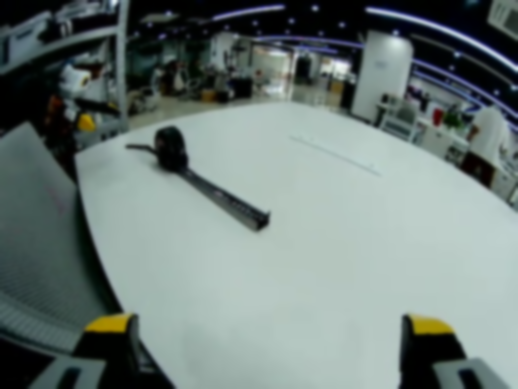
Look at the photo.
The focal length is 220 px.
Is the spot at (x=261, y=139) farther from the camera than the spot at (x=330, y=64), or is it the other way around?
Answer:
spot at (x=330, y=64)
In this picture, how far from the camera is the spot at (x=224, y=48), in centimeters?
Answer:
561.5
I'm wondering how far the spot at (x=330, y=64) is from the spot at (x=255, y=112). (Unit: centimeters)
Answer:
632.1
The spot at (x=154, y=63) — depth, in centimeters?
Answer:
506.9
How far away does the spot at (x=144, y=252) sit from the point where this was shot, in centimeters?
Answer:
26.0
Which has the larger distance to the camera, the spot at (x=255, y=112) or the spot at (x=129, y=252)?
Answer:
spot at (x=255, y=112)
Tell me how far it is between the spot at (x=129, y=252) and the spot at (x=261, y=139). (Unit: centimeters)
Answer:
48.7
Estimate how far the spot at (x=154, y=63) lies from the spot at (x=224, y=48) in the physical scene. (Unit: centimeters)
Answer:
213.4
